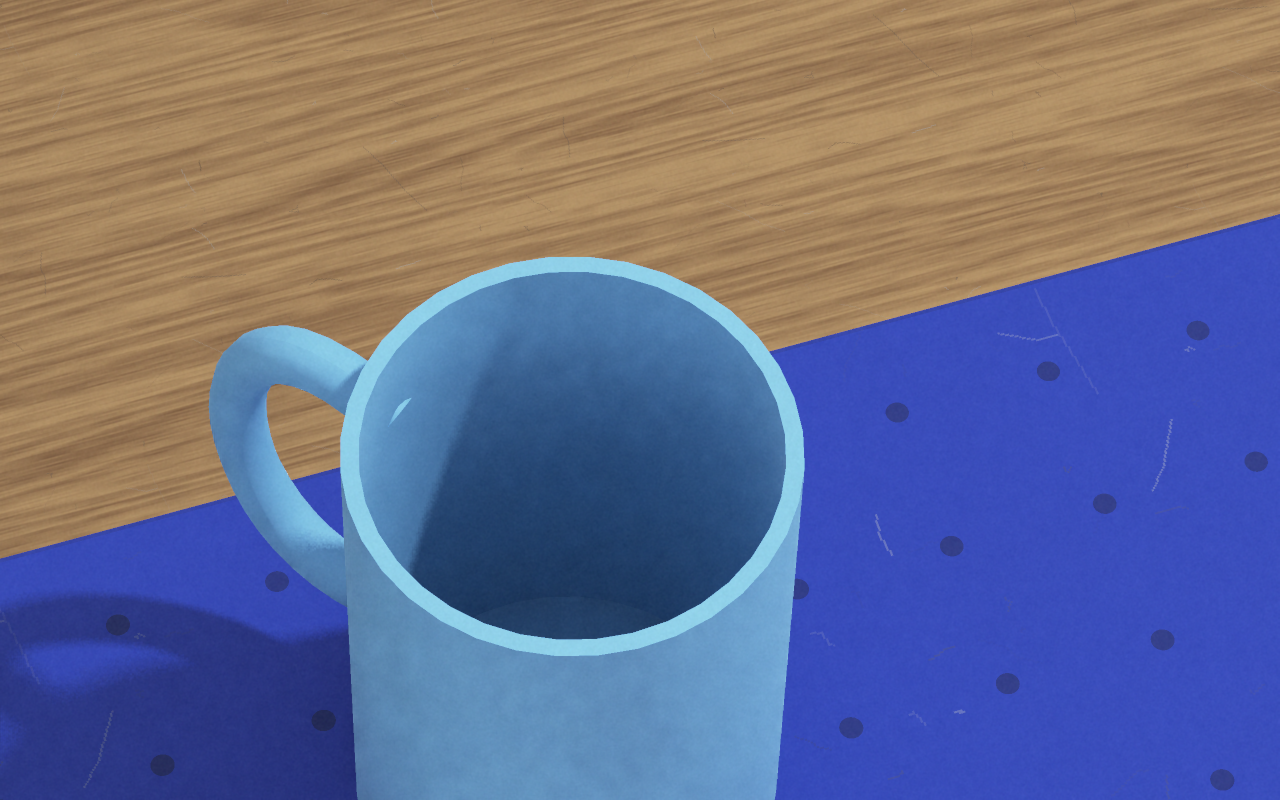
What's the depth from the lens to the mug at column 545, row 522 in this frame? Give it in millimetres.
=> About 1007 millimetres from the camera.
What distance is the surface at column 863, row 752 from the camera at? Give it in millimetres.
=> The depth is 1020 millimetres.
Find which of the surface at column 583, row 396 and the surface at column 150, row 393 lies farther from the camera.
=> That's the surface at column 150, row 393.
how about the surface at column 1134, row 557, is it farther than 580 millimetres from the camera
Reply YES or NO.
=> YES
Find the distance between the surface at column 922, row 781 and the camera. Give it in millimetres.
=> About 1017 millimetres from the camera.
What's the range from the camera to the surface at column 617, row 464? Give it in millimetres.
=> That's 988 millimetres.
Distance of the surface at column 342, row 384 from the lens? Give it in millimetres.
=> 943 millimetres, roughly.
